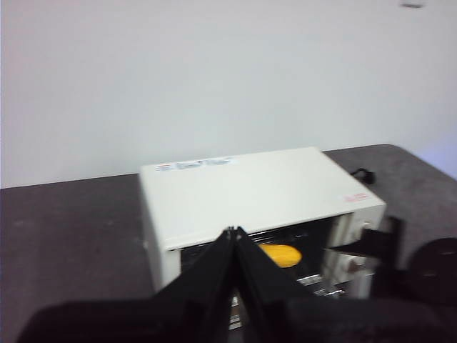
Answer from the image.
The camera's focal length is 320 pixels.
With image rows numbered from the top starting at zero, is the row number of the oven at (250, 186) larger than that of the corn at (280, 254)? no
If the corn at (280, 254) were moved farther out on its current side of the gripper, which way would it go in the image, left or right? right
